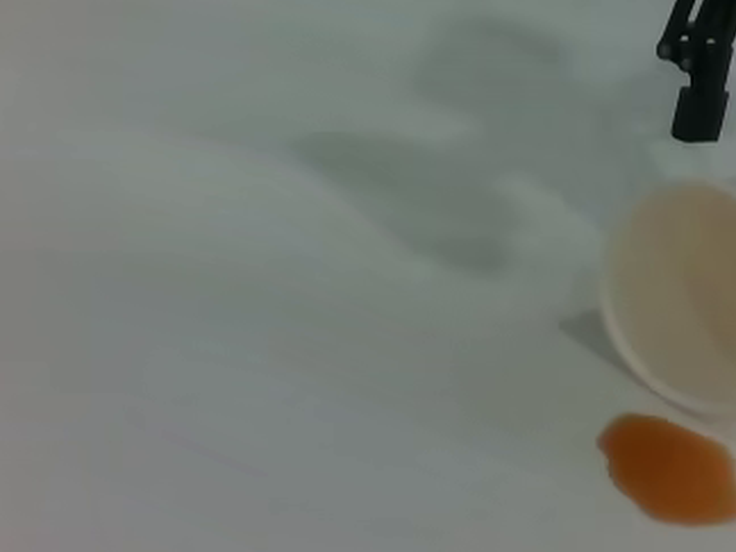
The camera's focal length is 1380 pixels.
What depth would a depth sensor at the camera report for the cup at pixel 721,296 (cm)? 42.1
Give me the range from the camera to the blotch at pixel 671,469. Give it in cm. 39.4
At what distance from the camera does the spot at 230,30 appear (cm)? 60.9
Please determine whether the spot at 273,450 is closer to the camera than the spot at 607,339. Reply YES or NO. YES
